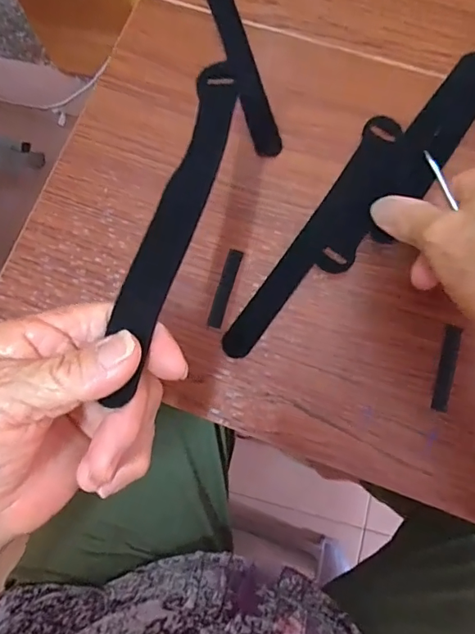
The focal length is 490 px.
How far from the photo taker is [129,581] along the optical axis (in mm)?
349

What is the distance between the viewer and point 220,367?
0.317m

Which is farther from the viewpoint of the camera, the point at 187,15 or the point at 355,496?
the point at 355,496

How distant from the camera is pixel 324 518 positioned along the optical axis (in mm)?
812

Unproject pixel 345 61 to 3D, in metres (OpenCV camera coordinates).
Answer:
(0.081, -0.193, 0.369)

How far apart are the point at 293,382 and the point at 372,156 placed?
166mm

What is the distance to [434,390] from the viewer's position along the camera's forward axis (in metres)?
0.306

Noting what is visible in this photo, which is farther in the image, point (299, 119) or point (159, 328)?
point (299, 119)

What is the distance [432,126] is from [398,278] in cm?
11.4

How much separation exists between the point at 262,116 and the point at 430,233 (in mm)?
165

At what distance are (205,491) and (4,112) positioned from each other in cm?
100.5

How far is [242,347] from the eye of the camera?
317mm

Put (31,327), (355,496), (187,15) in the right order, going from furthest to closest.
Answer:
(355,496) > (187,15) > (31,327)

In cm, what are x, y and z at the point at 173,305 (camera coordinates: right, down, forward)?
(-4.2, -0.8, 32.1)

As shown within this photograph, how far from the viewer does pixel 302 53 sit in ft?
1.222

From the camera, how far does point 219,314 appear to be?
1.056ft

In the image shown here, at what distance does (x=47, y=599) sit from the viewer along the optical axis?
0.364 m

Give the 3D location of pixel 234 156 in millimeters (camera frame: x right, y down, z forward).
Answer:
(-2, -114, 348)

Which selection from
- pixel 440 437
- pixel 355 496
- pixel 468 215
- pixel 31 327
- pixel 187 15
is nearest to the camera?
pixel 31 327

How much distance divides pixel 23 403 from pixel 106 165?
8.52 inches

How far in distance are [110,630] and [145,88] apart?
370 millimetres

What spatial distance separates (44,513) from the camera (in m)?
0.215
